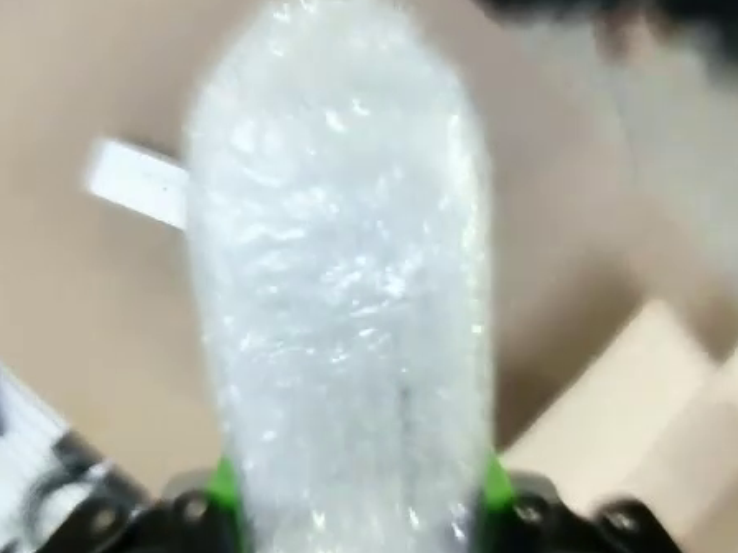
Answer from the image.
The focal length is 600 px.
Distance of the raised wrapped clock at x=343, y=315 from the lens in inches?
Roughly 3.7 inches.
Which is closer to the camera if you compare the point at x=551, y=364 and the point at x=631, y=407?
The point at x=631, y=407.
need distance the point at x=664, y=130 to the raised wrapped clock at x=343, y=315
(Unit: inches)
Roughly 64.3 inches.
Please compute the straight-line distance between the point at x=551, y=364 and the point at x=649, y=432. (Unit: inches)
Roughly 5.1 inches.
